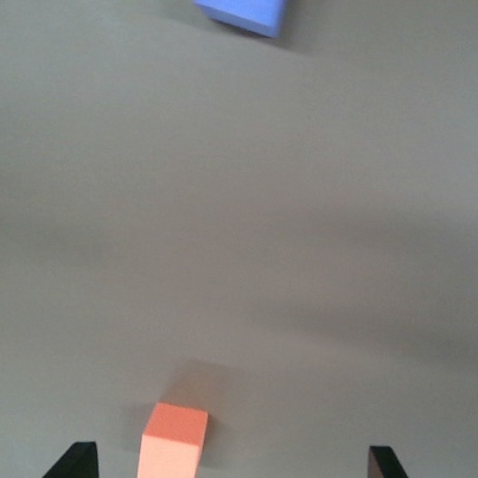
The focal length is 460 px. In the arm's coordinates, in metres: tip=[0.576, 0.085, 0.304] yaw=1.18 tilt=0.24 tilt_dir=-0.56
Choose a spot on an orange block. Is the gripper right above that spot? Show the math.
Orange block: pixel (173, 444)
Spot straight below the gripper: (266, 238)
Offset right in the image ~ -0.096 m
Offset up in the image ~ -0.205 m
Image right, in the arm's axes = (cos(yaw), sin(yaw)) = (cos(1.18), sin(1.18)) = (0.381, 0.925)
Image up, in the arm's axes = (-sin(yaw), cos(yaw)) = (-0.925, 0.381)
Move = offset right * image right + offset up * image up = -0.096 * (0.381, 0.925) + (-0.205) * (-0.925, 0.381) = (0.153, -0.167) m
Target = tip + move = (0.576, 0.085) + (0.153, -0.167) = (0.729, -0.082) m
Distance to move = sqrt(0.153**2 + (-0.167)**2) = 0.226 m
Lined up (within 0.02 m)? 0.226 >= 0.02, so no
